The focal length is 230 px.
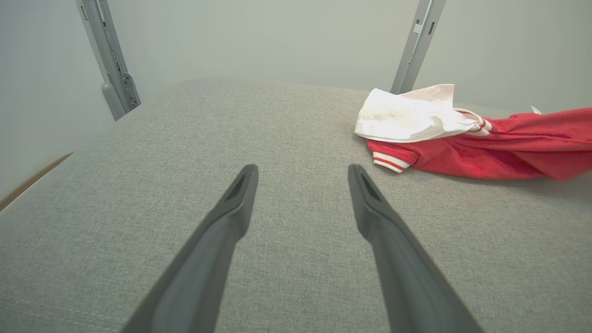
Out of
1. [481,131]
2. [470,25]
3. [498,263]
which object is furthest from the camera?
[470,25]

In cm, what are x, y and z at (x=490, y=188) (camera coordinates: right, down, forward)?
(23.2, 3.3, 26.1)

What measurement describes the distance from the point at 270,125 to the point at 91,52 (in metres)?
0.689

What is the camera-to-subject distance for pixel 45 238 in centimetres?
18.5

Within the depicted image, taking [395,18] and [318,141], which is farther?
[395,18]

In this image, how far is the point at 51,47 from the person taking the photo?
1.640ft

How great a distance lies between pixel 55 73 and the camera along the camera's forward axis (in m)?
0.519

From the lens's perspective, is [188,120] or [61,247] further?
[188,120]

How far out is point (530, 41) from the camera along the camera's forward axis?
675 millimetres

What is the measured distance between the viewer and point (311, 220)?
0.217 meters

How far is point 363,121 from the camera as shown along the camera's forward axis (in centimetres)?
30.2

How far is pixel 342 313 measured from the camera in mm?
171

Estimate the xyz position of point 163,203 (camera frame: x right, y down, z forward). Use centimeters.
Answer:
(-12.9, 4.2, 21.8)

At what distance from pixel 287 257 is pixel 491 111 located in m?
0.557

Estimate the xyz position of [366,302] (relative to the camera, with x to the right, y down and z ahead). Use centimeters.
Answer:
(5.7, 11.2, 17.6)

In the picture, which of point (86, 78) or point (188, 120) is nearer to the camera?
point (188, 120)

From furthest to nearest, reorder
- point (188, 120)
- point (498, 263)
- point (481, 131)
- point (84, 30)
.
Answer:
point (84, 30)
point (188, 120)
point (481, 131)
point (498, 263)

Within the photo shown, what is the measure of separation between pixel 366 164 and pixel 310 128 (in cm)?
9.8

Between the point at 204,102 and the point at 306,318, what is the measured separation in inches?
13.74

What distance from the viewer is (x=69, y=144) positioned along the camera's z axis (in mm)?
573

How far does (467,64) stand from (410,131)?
704mm

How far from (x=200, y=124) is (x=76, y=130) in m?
0.540

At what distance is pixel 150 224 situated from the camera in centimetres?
20.2
